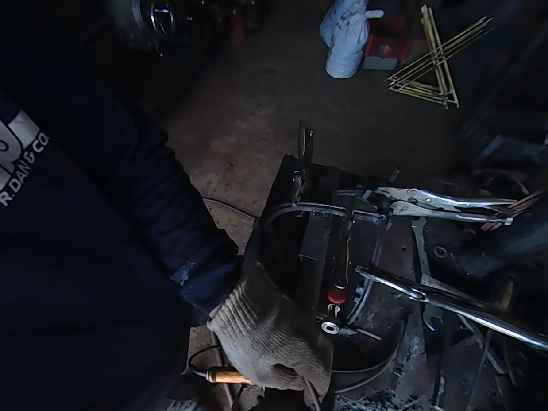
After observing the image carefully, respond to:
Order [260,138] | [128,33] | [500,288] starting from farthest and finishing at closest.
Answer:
[260,138] → [128,33] → [500,288]

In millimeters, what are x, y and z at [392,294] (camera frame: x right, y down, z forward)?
(191, 142, 406)

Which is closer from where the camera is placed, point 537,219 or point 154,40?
point 537,219

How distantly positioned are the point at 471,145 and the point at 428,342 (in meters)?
1.888

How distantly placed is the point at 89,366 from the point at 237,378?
0.458 metres

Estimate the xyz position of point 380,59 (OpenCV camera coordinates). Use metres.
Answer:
(0.912, -1.254, 2.174)

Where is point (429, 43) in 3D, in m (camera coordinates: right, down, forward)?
(1.248, -1.297, 2.028)

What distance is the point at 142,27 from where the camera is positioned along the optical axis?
4.265 feet

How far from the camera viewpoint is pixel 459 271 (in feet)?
1.461

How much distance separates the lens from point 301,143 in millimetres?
399

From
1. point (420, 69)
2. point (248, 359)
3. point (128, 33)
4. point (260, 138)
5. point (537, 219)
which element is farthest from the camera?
point (420, 69)

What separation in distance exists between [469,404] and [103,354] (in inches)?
17.56

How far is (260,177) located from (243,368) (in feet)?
4.475

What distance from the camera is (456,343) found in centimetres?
37.8

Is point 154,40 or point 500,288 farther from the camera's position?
point 154,40

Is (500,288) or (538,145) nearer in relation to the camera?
(500,288)

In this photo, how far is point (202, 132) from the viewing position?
176.7 cm

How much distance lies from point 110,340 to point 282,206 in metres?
0.259

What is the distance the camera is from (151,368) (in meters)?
0.251

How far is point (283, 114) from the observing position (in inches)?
79.27

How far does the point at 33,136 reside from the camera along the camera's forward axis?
163 millimetres

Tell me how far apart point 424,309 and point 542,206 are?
0.211m

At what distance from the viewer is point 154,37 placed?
135.0 cm
